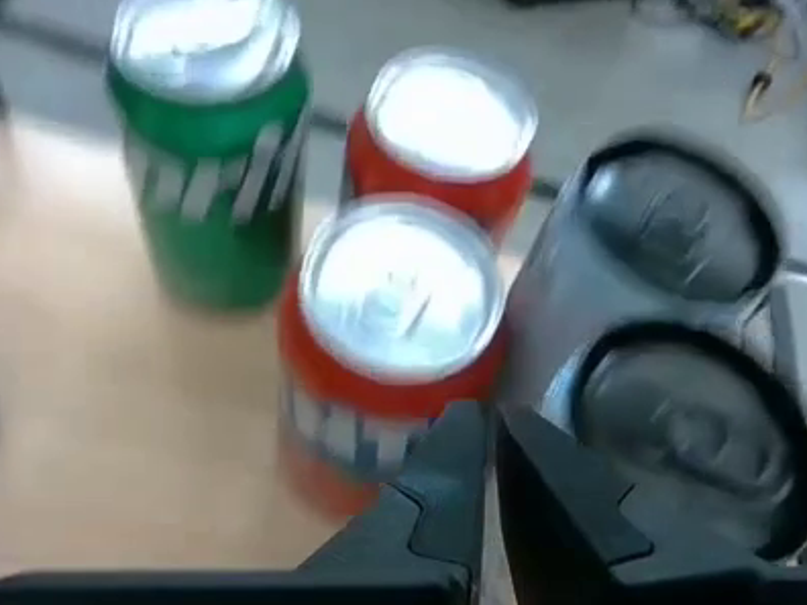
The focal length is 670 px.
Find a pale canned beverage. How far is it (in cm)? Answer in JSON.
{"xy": [655, 247], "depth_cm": 15.4}
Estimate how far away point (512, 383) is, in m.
0.18
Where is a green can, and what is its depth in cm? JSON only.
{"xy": [206, 74], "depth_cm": 20.3}
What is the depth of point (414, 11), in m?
2.09
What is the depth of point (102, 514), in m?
0.24
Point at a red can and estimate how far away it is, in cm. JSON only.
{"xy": [392, 298], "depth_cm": 17.4}
